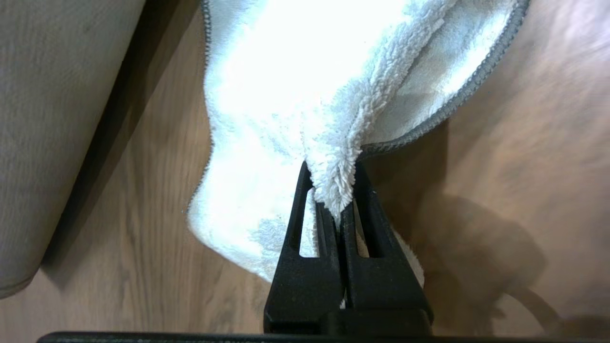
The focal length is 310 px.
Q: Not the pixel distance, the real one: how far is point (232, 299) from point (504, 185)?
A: The distance is about 8.9 inches.
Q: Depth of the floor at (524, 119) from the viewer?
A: Maybe 5.1 inches.
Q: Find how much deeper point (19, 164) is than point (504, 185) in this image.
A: 3.4 inches more distance.
